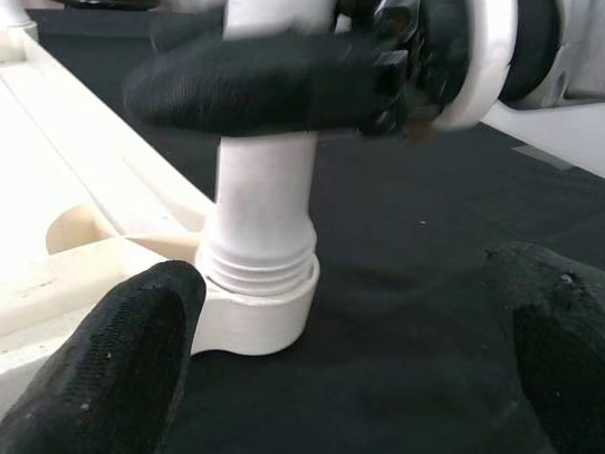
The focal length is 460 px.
camera depth of the threaded socket collar seen at [257, 288] (centimeters) = 19
camera-nearest of the point at [574, 196] and the point at [391, 283] = point at [391, 283]
the point at [486, 51] or the point at [281, 415] farther away = point at [281, 415]
the point at [470, 185] observed depth (centimeters) = 40
viewer distance to the point at [53, 285] (centimeters) = 18
the point at [354, 0] depth from viewpoint (centimeters) = 12
